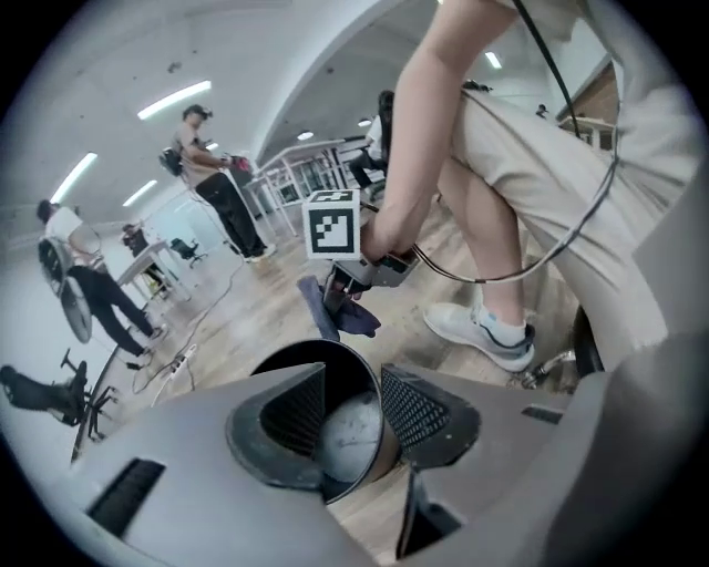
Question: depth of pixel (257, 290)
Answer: 102.1 centimeters, roughly.

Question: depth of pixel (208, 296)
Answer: 128.2 centimeters, roughly.

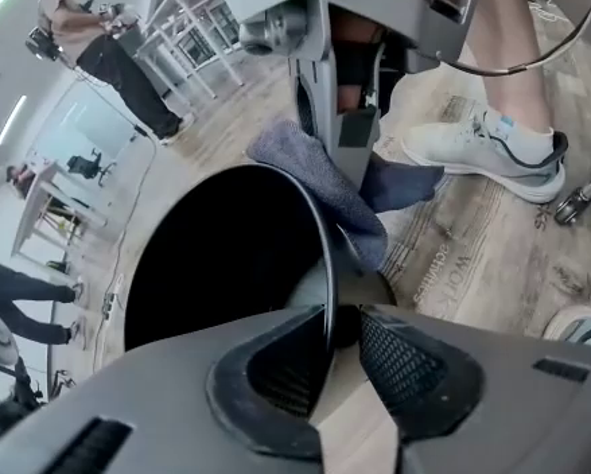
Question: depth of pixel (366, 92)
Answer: 8.9 centimeters, roughly.

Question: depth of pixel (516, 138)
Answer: 15.4 centimeters, roughly.

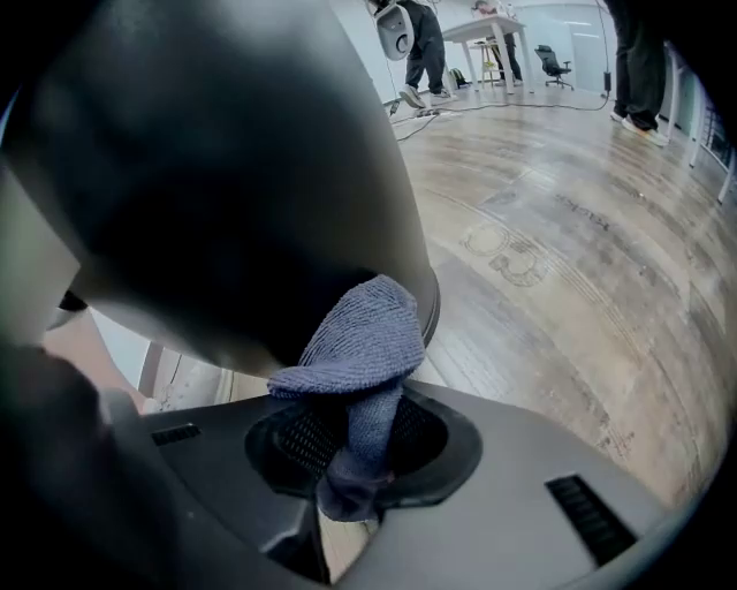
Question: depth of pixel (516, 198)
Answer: 20.5 centimeters, roughly.

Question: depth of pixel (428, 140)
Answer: 46.8 centimeters, roughly.

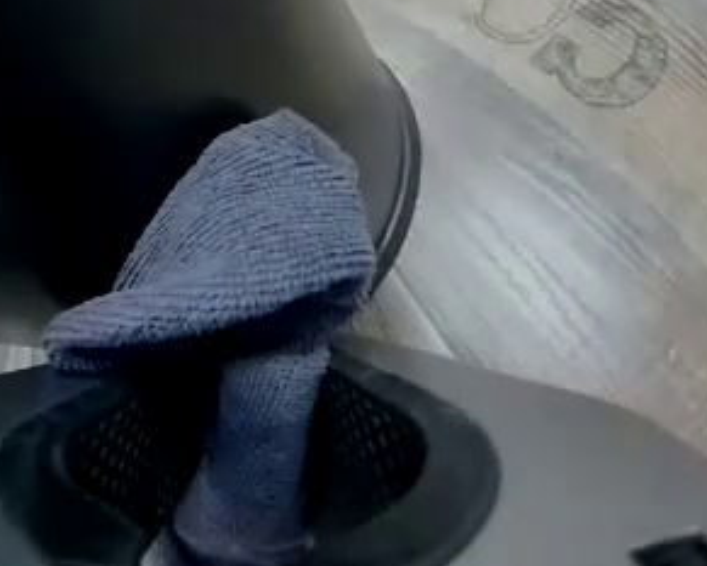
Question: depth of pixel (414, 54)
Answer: 19.0 centimeters, roughly.

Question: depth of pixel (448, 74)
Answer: 18.2 centimeters, roughly.

